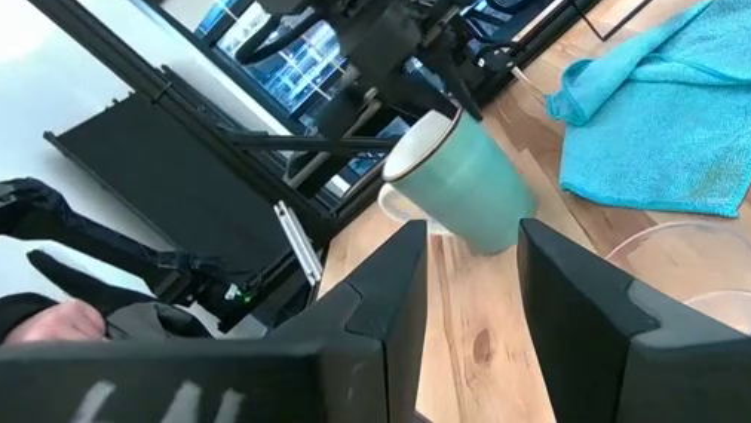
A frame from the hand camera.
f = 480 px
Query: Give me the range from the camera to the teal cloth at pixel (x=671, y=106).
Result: 0.400 m
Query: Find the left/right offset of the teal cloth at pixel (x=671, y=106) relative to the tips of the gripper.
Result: 0.190 m to the right
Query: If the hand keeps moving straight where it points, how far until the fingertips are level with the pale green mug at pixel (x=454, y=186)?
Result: 0.255 m
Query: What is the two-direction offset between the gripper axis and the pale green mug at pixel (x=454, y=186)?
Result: 0.007 m to the right, 0.101 m down
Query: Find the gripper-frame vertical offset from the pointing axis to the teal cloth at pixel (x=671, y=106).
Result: 0.045 m down
